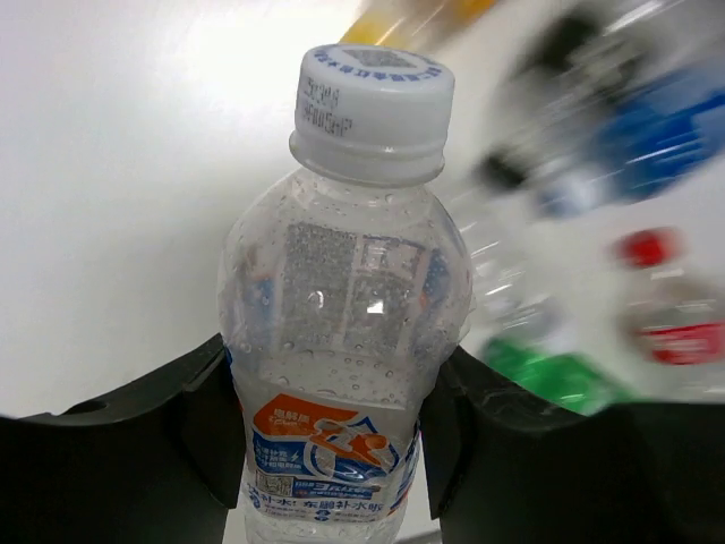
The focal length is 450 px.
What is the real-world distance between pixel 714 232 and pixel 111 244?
1.394 feet

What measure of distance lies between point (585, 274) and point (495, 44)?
0.570ft

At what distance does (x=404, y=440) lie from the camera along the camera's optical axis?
0.106m

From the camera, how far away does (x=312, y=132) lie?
9.2 cm

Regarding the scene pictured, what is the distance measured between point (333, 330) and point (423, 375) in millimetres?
24

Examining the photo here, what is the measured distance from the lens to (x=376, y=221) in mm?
98

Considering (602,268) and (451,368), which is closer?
(451,368)

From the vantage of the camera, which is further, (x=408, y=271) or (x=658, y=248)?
(x=658, y=248)

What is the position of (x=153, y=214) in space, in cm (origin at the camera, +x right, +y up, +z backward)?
(-11.9, 3.7, -26.4)

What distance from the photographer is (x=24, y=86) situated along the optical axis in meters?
0.232

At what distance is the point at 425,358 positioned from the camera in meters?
0.100

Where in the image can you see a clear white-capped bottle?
[346, 294]

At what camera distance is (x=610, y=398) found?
0.302 m

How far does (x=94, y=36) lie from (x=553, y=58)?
10.24 inches

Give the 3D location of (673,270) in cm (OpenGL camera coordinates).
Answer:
(24.6, 0.5, -33.9)

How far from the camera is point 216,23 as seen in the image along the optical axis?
0.778 ft

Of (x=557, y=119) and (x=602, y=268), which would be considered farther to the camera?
(x=602, y=268)

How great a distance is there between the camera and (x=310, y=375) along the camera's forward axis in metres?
0.095
